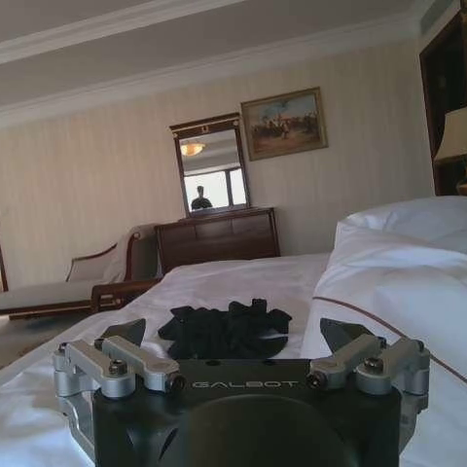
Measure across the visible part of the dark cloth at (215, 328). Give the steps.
True size ≈ 30.1 cm
Edges: (160, 328), (287, 328)
Apparent size = 287 − 160 = 127 px
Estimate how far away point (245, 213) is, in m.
3.561
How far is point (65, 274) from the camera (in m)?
4.468
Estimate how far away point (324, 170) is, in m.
3.867
